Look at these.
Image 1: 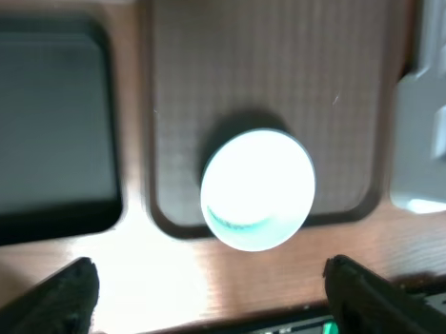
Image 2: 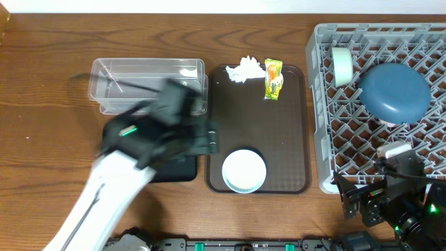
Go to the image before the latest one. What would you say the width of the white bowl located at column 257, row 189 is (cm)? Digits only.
12.2
